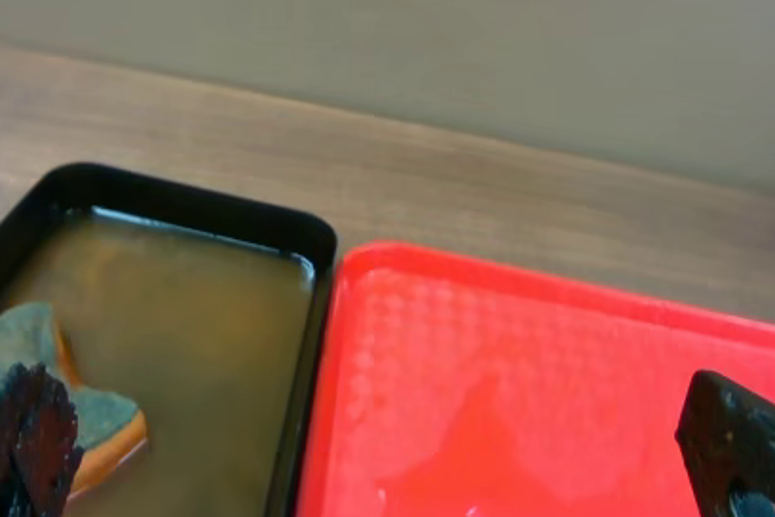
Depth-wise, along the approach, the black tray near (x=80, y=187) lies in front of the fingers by 28.0 cm.
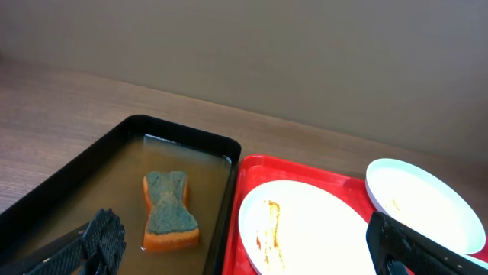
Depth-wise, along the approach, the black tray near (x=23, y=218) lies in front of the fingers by 9.8 cm.
